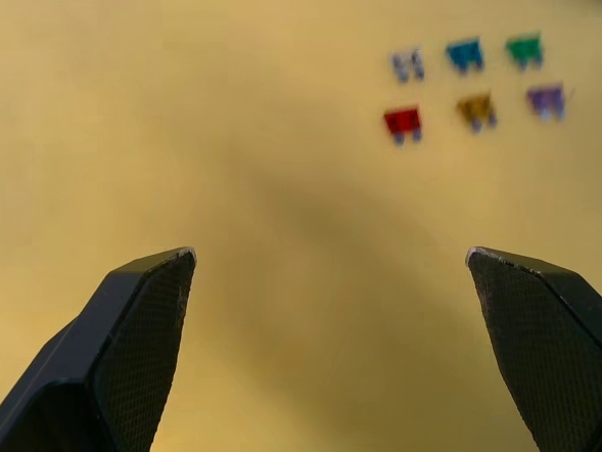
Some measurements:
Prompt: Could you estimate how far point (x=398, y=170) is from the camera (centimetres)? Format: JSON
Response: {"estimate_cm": 20.0}

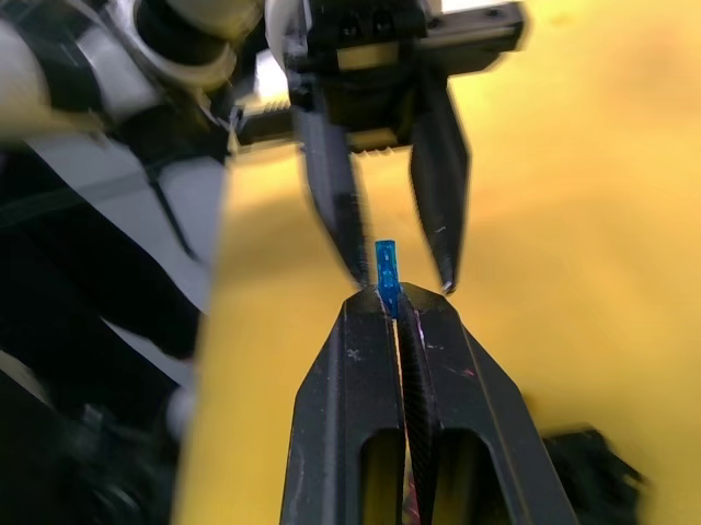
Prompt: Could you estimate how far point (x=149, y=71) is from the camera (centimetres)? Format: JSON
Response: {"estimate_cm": 25.8}

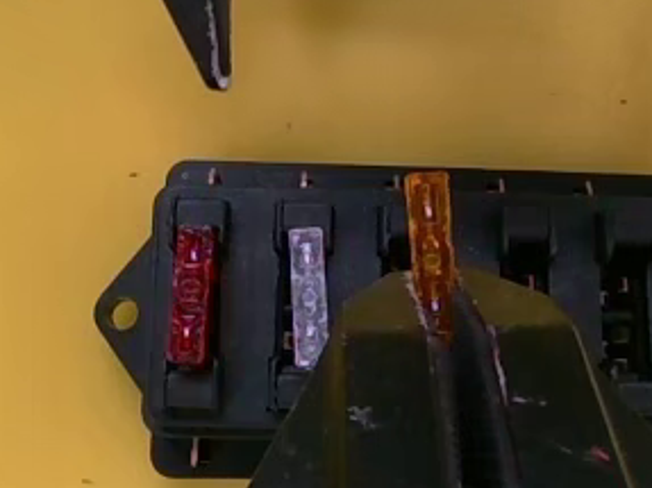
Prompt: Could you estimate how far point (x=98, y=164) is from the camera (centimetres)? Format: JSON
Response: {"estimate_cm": 15.1}

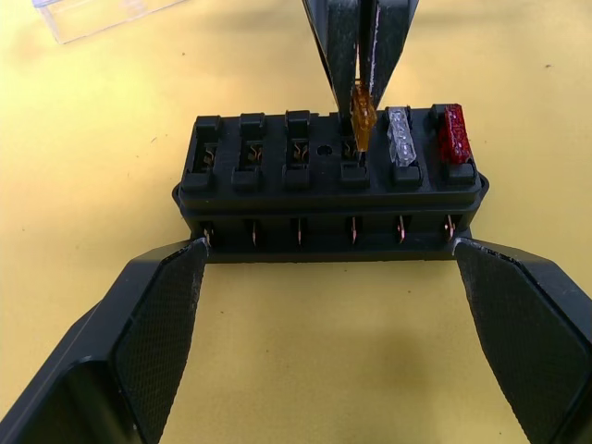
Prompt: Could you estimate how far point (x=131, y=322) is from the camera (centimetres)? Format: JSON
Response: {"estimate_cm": 6.1}

